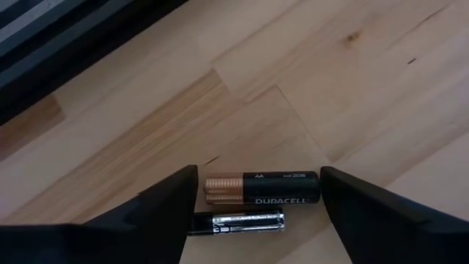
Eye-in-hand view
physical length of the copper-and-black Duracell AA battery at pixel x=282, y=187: 2 inches
